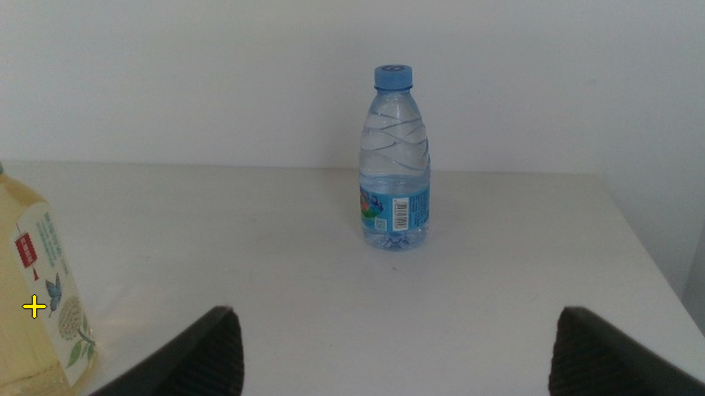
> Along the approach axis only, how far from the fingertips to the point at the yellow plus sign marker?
6.3 inches.
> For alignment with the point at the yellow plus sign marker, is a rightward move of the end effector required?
No.
